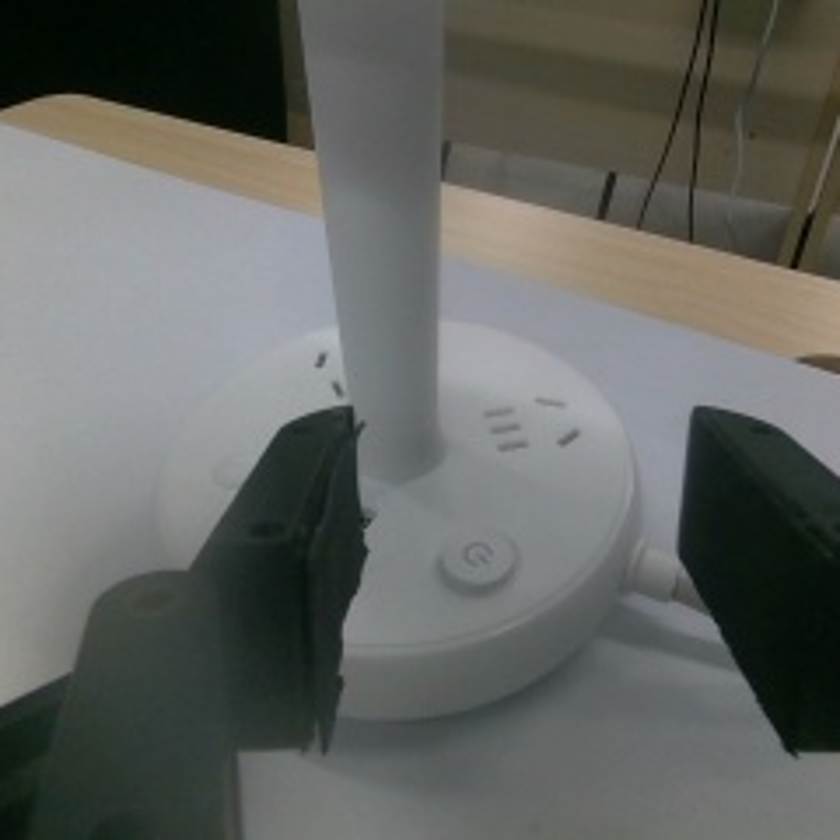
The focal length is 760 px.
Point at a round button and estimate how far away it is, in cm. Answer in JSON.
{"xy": [477, 554], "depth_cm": 15.6}
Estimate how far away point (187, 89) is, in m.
1.07
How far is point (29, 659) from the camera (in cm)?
17.3
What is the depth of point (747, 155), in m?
1.28
